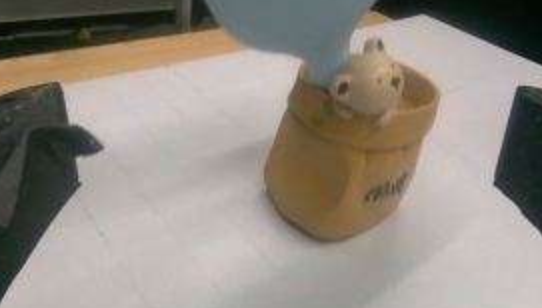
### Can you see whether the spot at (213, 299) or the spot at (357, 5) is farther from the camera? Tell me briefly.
The spot at (213, 299) is deeper.

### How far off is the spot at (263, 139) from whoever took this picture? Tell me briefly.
0.302 m.

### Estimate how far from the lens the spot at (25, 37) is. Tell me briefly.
1.738 m, roughly.

